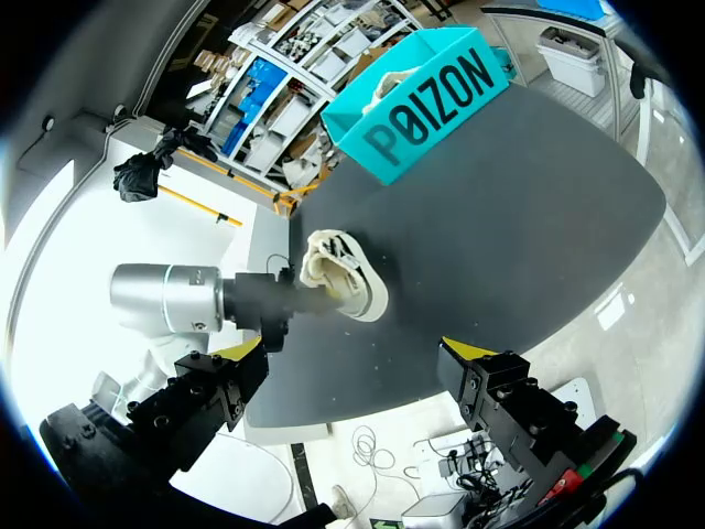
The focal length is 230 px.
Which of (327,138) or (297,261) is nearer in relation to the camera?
(297,261)

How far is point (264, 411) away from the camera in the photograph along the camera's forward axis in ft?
1.837

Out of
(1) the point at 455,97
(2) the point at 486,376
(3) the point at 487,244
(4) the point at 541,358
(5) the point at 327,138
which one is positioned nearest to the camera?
(2) the point at 486,376

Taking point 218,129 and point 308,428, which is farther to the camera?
point 218,129

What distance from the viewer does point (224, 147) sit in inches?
78.87

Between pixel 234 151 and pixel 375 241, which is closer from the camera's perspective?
pixel 375 241

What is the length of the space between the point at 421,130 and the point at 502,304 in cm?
35.3

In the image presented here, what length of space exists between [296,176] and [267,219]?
201.8cm

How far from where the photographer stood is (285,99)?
182.7cm

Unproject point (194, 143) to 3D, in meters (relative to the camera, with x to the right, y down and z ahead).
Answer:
(-1.481, -1.092, 1.576)

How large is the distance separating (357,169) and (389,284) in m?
0.369

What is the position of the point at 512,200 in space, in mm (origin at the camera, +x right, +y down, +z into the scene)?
(236, -92, 280)

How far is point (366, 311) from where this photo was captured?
38.5cm

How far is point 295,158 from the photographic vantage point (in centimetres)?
236.8

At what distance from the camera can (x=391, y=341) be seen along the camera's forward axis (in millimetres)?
359

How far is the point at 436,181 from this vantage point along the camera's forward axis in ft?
1.313

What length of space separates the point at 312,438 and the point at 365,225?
4.678 ft

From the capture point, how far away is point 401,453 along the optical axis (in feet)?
2.915

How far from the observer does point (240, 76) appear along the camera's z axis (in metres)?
1.469

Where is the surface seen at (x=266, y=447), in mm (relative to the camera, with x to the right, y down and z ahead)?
(-654, 1379, 1219)

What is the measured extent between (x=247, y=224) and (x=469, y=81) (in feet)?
2.591

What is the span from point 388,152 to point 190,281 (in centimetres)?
41.5

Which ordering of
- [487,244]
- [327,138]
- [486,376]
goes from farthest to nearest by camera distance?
1. [327,138]
2. [487,244]
3. [486,376]
